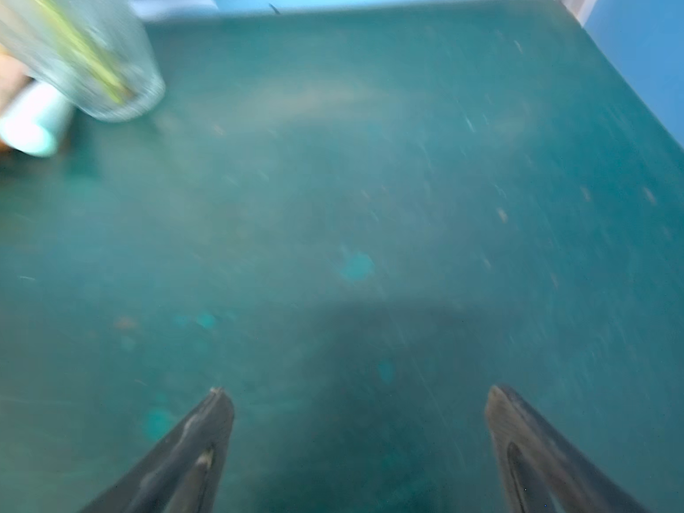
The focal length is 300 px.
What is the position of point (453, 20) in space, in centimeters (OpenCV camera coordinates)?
(11.6, -23.0, 29.5)

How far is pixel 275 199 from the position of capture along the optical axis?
199 mm

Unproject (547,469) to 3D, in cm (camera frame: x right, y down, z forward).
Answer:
(4.8, 4.6, 6.9)

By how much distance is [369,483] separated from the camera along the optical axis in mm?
127

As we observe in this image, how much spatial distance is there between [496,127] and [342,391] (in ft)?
0.68

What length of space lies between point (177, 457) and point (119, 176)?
0.21 m

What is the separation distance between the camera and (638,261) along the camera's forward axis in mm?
162

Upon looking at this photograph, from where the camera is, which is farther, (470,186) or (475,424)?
(470,186)

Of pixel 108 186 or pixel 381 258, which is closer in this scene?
pixel 381 258

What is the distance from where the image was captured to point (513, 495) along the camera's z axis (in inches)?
3.31

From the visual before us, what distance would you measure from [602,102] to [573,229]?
0.438ft

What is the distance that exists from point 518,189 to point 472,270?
0.07m

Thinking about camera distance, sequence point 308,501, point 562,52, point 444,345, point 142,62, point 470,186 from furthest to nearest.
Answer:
point 562,52, point 142,62, point 470,186, point 444,345, point 308,501

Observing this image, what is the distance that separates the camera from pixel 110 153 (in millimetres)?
227

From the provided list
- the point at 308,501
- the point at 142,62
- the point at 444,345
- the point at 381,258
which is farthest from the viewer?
the point at 142,62

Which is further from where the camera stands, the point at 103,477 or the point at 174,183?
the point at 174,183

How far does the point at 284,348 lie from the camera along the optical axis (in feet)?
0.51

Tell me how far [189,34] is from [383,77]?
8.43 inches

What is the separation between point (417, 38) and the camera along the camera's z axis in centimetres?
28.2

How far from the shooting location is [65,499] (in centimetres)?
13.3

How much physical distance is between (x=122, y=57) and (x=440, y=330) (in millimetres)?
284

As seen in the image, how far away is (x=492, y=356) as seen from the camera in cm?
14.5

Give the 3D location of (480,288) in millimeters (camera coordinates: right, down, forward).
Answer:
(77, 16, 162)
